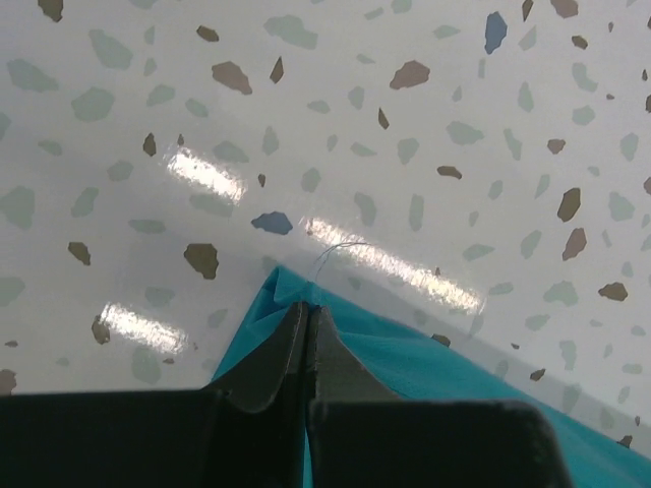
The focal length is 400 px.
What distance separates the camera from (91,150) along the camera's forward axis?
182 mm

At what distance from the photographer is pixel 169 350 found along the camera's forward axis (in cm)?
19.4

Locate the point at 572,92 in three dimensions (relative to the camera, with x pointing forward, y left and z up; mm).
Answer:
(218, -133, 86)

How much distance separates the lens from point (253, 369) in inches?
3.37

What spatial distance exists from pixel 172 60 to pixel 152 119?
29 mm

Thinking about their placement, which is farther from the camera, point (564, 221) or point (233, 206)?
point (564, 221)

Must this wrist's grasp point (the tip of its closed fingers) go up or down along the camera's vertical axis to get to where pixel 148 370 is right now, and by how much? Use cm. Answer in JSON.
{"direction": "down", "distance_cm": 3.6}

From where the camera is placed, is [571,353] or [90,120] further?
[571,353]

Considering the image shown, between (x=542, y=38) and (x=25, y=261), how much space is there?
11.20 inches

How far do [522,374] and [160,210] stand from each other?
0.215 meters

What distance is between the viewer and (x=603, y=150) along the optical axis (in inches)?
8.80

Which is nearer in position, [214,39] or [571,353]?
[214,39]

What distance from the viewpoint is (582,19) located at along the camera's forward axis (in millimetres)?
216

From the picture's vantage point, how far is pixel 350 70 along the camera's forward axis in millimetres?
198

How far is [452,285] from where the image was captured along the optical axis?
0.705 ft

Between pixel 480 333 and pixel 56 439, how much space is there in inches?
8.60

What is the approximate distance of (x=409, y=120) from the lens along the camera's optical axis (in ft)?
0.671

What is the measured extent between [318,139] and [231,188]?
0.163 ft

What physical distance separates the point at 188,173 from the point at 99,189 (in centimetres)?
4.1

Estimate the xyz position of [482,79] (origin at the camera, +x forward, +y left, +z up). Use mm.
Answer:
(209, -80, 89)

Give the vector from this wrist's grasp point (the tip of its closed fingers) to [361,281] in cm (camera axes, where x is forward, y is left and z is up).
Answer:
(5.9, -2.4, 0.7)

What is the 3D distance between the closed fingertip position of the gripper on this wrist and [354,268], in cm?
6.2

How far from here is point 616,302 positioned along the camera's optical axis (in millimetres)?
232

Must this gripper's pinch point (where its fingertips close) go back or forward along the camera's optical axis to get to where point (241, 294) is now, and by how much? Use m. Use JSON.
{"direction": "forward", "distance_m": 0.050}

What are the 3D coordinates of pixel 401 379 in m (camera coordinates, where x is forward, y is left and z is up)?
(0.199, -0.035, -0.067)
